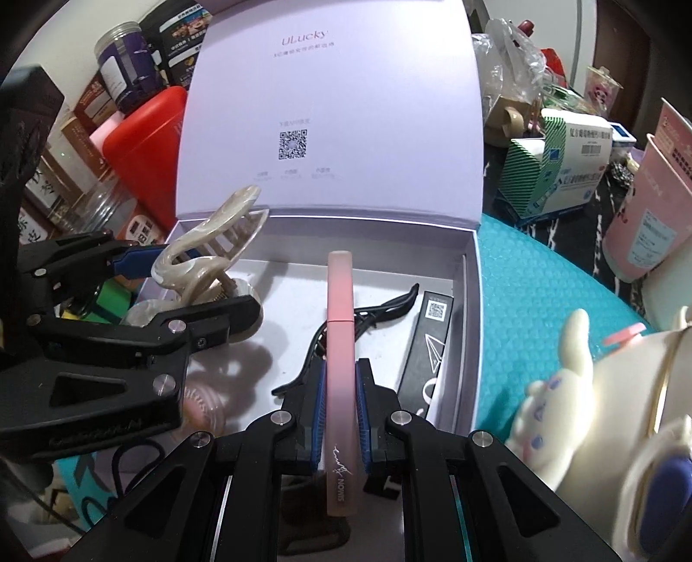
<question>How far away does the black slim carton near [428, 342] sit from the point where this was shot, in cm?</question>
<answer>13.7</answer>
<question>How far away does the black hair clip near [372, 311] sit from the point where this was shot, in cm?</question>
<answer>16.2</answer>
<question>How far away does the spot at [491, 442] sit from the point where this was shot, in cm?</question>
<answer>6.1</answer>
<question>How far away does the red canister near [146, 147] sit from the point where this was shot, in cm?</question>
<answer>15.2</answer>
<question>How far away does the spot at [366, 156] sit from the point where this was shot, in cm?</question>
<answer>13.4</answer>
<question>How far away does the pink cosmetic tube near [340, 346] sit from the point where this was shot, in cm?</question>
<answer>12.0</answer>
